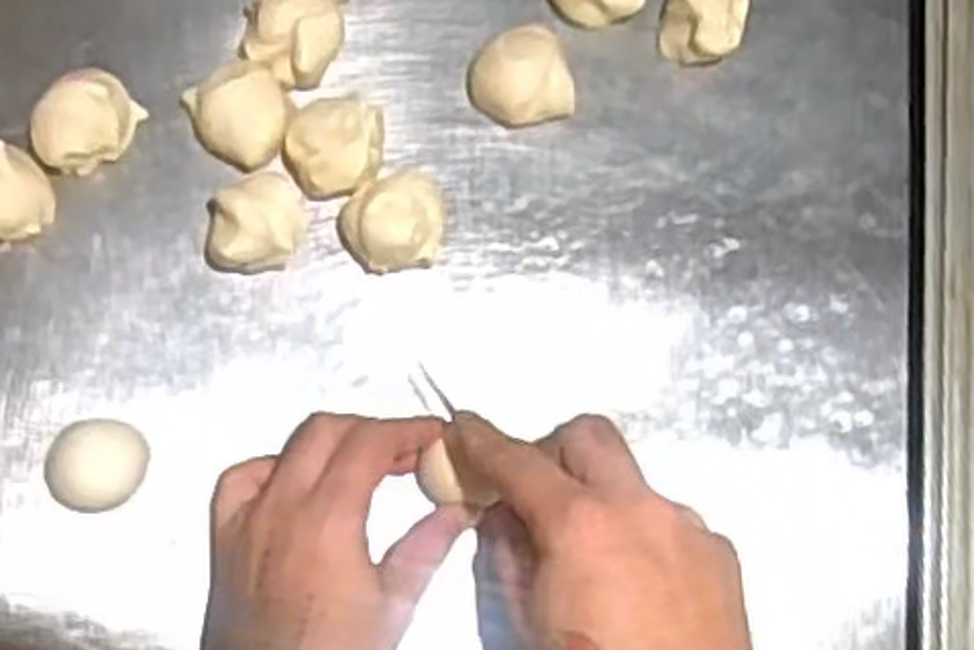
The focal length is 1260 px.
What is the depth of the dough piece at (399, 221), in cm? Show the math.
Opposite edges: (337, 221), (448, 221)
Physical size ~ 5.0 cm
Size in the image = 448 - 337 = 111 px
Depth = focal length * physical size / size in the image = 1260 * 5.0 / 111 = 56.8 cm
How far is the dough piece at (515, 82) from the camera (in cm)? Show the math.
Opposite edges: (466, 80), (575, 80)
Physical size ~ 5.0 cm
Size in the image = 575 - 466 = 109 px
Depth = focal length * physical size / size in the image = 1260 * 5.0 / 109 = 57.8 cm
